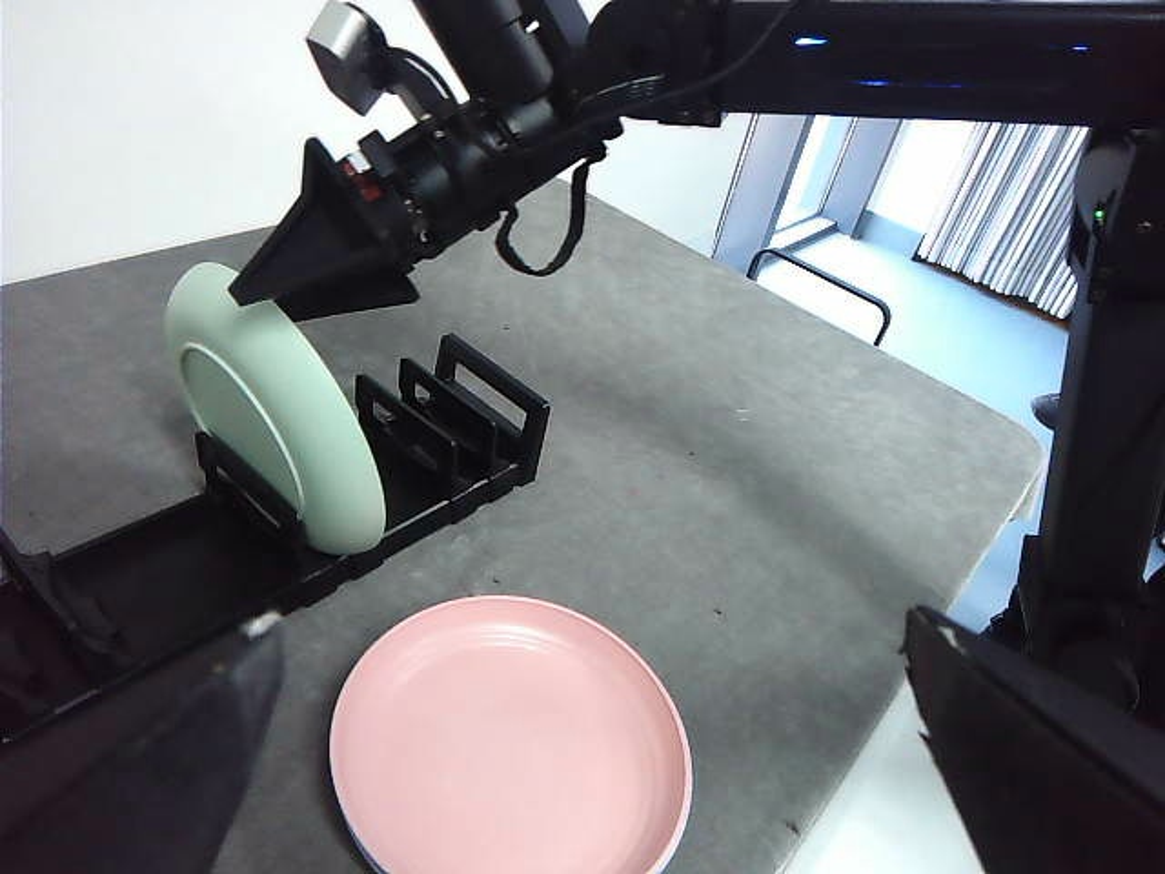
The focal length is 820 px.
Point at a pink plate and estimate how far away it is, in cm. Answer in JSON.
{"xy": [512, 738], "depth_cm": 49.4}
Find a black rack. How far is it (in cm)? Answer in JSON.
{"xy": [457, 410], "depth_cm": 64.7}
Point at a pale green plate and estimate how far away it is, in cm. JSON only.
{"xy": [275, 410], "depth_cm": 43.8}
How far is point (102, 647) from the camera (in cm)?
46.9
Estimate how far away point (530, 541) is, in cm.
63.7
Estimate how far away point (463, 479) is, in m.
0.637
